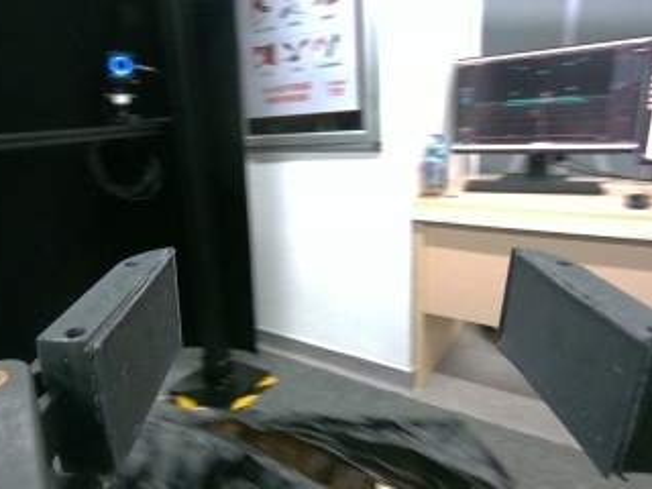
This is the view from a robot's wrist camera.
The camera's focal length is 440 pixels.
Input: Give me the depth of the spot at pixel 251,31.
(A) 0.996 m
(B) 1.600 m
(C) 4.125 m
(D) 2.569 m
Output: (B) 1.600 m
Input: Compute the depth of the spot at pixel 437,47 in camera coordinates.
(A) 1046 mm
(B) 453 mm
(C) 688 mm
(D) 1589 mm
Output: (D) 1589 mm
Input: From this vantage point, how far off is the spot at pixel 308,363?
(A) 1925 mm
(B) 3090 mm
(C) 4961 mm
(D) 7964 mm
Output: (A) 1925 mm
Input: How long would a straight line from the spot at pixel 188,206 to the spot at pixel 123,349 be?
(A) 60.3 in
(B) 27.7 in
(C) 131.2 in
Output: (A) 60.3 in
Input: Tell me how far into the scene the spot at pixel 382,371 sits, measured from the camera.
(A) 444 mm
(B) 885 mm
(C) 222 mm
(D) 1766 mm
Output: (D) 1766 mm
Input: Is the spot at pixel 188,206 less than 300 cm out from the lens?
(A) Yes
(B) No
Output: (A) Yes
